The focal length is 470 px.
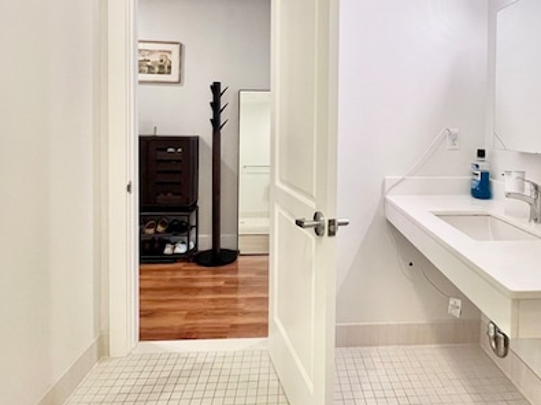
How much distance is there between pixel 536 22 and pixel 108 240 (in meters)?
2.18

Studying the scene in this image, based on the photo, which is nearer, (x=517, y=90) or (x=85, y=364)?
(x=517, y=90)

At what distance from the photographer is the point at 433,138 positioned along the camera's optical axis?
7.80 ft

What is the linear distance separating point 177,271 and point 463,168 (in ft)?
8.22

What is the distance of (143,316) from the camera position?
3.08 m

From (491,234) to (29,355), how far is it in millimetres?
1875

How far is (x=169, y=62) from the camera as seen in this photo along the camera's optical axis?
438cm

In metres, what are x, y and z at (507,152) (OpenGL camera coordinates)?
(1.12, 0.24, -2.11)

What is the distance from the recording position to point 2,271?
1.64 m

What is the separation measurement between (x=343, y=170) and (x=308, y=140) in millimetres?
740

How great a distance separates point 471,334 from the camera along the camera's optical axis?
2488mm

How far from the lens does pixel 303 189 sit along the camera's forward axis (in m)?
1.79

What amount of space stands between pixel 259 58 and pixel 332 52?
310cm

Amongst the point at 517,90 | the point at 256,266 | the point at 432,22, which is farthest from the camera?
the point at 256,266

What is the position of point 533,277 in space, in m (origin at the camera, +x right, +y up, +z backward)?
(0.68, -0.19, -1.17)

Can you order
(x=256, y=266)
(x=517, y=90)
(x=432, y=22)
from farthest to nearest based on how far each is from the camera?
(x=256, y=266)
(x=432, y=22)
(x=517, y=90)

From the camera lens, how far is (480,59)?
234 centimetres

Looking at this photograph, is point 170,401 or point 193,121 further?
point 193,121

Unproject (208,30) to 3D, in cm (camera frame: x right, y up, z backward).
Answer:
(-56, 161, -435)

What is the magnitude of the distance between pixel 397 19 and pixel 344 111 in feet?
1.80

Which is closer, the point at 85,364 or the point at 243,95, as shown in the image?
the point at 85,364

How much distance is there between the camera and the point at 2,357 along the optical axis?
1.66 metres

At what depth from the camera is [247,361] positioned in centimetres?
244
